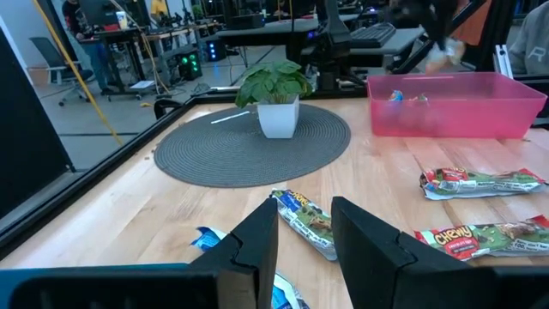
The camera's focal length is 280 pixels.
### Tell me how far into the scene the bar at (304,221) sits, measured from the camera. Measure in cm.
about 30.9 cm

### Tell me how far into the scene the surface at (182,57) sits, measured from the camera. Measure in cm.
about 380.3 cm

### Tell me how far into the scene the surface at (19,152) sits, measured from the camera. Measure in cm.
about 176.7 cm

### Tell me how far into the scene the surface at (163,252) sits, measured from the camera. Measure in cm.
about 30.1 cm

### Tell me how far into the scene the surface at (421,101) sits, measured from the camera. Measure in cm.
about 44.8 cm

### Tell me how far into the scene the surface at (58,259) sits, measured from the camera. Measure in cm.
about 30.5 cm

